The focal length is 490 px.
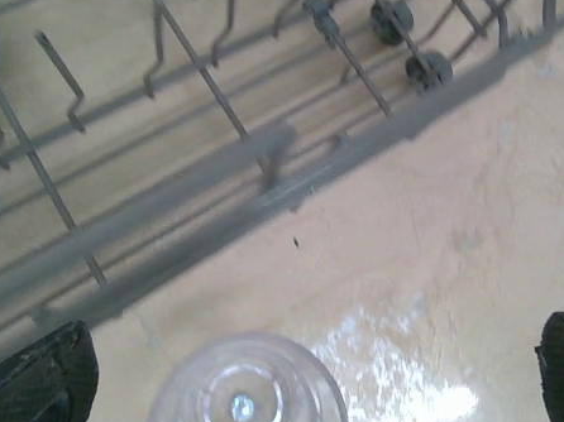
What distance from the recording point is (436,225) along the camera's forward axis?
0.332 m

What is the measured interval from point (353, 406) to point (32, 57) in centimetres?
30.4

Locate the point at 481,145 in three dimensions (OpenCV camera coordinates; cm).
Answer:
(14.5, -4.7, 34.8)

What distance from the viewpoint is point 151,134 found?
1.063 ft

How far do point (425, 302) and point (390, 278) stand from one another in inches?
1.09

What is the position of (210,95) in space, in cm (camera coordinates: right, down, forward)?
(-4.9, -7.9, 33.5)

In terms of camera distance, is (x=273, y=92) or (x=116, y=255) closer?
(x=116, y=255)

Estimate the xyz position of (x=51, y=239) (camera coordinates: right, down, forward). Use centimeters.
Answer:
(-13.8, 1.7, 30.4)

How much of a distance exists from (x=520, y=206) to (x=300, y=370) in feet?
0.623

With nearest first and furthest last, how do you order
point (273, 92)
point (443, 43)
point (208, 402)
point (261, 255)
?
point (208, 402)
point (261, 255)
point (273, 92)
point (443, 43)

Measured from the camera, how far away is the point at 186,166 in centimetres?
32.3

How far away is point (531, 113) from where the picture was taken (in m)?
0.359

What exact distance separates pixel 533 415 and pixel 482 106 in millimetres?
212

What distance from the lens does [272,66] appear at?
1.131 ft

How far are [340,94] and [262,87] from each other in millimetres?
56

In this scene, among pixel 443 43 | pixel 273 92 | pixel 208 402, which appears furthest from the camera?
pixel 443 43

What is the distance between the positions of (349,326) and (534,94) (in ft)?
0.749

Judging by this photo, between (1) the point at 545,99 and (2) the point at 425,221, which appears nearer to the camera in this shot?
(2) the point at 425,221

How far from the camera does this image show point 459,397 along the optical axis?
12.16 inches

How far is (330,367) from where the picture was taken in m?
0.305

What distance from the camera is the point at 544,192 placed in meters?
0.346

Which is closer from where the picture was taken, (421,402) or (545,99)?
(421,402)

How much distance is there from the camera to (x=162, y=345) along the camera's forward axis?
11.74 inches
